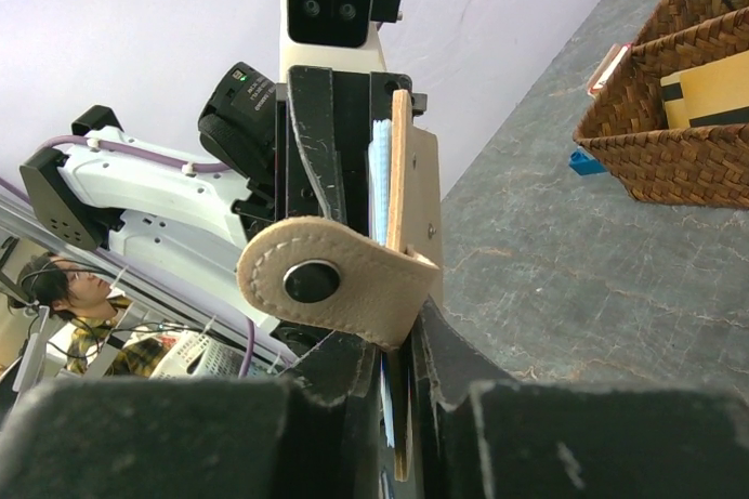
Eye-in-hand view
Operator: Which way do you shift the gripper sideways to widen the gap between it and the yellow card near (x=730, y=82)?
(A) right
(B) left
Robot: B
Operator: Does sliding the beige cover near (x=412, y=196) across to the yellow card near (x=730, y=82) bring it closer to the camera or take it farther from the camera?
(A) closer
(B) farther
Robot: B
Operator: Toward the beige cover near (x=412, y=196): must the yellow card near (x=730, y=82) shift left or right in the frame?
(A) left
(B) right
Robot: A
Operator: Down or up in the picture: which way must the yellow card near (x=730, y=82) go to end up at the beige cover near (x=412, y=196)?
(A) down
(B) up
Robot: A
